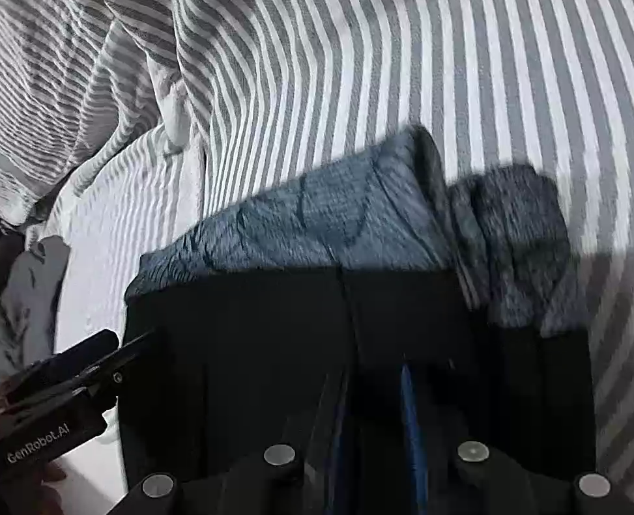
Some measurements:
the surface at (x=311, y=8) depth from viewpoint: 236 millimeters
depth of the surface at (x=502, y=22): 179 millimeters
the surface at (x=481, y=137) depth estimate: 185 millimeters
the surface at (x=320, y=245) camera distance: 124 millimeters
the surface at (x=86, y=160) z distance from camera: 507 millimeters
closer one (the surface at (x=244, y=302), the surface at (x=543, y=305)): the surface at (x=543, y=305)
